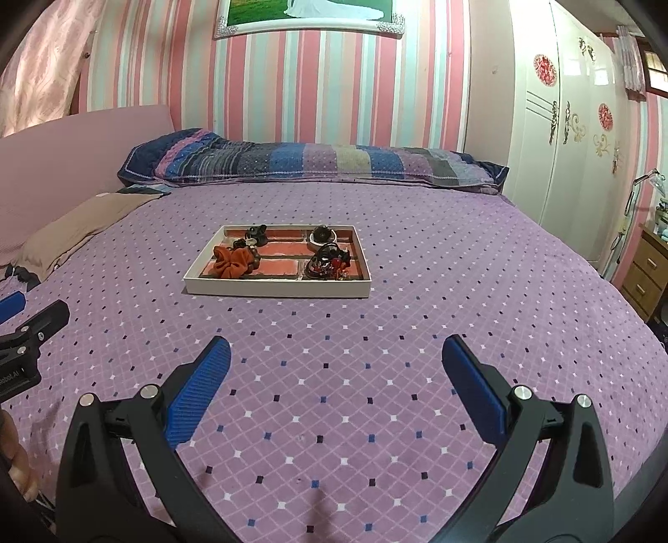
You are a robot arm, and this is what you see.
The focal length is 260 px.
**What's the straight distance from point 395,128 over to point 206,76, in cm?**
148.2 centimeters or so.

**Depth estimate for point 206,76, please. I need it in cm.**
Roughly 136.7 centimeters from the viewpoint.

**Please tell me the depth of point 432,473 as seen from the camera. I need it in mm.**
It's roughly 181 millimeters from the lens.

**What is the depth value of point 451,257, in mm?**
Maybe 581 millimeters.

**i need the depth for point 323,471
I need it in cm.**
Somewhere near 19.1 centimeters.

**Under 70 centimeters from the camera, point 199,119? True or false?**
False.

